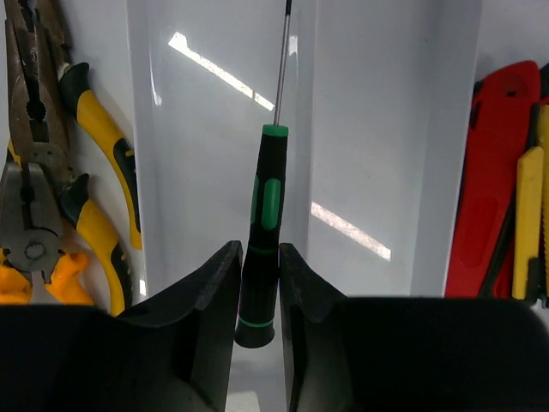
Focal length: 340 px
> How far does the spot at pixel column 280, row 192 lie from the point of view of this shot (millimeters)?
Approximately 129 mm.
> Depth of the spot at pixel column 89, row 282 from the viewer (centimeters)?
I'd estimate 18.3 cm.
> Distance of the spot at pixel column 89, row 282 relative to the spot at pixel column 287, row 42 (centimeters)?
They're about 16.7 cm apart.
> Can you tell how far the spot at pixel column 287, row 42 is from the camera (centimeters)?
That's 17.1 cm.
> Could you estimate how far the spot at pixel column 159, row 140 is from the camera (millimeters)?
Roughly 175 mm.
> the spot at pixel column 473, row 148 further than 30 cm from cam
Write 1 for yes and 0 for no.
0
